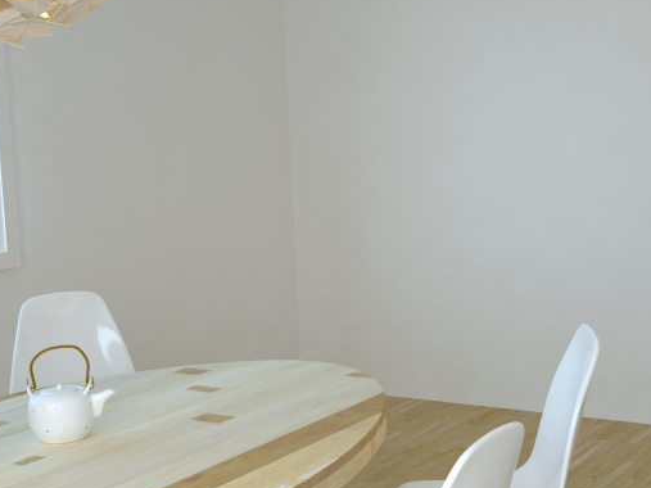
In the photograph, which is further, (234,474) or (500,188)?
(500,188)

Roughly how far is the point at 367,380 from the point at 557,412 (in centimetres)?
50

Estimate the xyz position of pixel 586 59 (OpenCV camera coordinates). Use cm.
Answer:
(116, -82, 504)

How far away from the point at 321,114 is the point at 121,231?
4.56ft

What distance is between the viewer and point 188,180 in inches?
209

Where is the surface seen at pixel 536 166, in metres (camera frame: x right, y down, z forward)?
(0.97, -0.36, 5.23)

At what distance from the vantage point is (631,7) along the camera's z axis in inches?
193

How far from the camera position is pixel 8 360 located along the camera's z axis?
445 centimetres

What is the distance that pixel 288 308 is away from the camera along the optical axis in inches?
236

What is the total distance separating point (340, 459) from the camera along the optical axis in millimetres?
2319

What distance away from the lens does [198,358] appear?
5396mm

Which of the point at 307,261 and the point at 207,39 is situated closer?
the point at 207,39

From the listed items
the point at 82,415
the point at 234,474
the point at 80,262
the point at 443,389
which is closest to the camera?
the point at 234,474

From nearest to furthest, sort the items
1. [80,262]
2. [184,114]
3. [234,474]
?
[234,474] → [80,262] → [184,114]

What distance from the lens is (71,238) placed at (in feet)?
15.4

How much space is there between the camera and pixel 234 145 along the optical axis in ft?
18.3

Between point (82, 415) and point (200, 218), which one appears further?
point (200, 218)

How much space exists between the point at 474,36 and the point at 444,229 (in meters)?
0.93

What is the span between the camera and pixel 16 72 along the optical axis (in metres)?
4.45

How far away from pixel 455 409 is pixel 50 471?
11.2 feet

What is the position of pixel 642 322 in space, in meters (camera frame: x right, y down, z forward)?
(1.41, 0.35, 5.03)

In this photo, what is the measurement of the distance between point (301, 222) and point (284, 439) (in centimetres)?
358

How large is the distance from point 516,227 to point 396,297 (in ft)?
2.50
